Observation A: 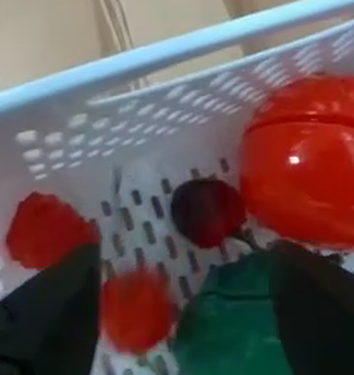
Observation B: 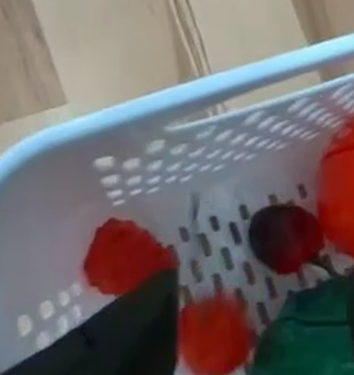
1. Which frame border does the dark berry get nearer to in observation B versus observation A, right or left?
right
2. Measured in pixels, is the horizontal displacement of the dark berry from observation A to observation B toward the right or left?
right
